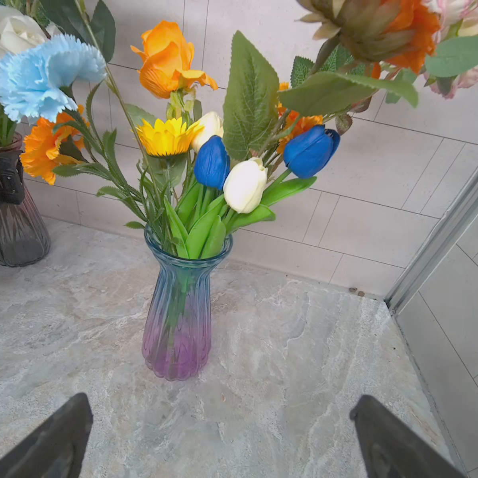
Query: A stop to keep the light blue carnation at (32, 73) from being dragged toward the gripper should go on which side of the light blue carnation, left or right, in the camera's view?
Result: right
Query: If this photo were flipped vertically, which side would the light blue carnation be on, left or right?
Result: left
